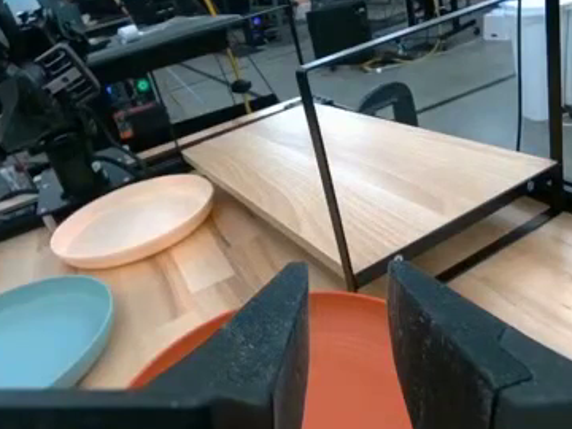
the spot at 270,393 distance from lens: 6.1 cm.
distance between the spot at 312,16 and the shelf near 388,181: 394.5 cm.
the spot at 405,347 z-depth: 9.0 cm.
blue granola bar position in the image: Not visible.
